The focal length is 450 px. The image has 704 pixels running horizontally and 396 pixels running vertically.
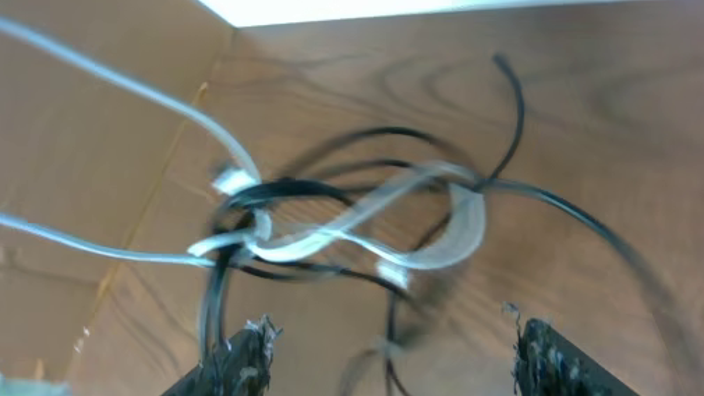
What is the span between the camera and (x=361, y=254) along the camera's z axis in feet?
1.68

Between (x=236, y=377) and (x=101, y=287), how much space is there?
1.01 metres

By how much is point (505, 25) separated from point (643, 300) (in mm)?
321

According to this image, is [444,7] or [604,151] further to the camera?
[444,7]

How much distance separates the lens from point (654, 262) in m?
0.32

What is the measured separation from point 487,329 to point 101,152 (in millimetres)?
809

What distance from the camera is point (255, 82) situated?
835mm

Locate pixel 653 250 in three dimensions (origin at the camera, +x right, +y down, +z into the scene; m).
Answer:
(0.223, 0.039, 0.319)

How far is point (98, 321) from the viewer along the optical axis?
92.0 centimetres

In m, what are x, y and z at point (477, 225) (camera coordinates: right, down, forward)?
(0.121, 0.026, 0.426)

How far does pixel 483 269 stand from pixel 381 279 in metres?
0.12

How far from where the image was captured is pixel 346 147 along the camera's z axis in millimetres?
600

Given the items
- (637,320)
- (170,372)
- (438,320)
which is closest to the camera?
(637,320)

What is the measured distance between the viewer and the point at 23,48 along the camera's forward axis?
2.574ft

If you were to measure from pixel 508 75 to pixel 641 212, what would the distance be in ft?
0.66

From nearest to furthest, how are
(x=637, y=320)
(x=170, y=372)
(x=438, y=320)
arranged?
(x=637, y=320)
(x=438, y=320)
(x=170, y=372)

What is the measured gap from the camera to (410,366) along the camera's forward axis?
1.382 feet

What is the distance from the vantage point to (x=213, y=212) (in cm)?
76.9

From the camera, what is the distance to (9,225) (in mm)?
833

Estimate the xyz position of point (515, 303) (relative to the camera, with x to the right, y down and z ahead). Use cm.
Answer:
(13.9, 9.0, 37.5)

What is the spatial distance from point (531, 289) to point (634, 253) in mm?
84

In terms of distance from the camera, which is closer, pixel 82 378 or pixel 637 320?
pixel 637 320

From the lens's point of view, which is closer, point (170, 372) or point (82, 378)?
point (170, 372)
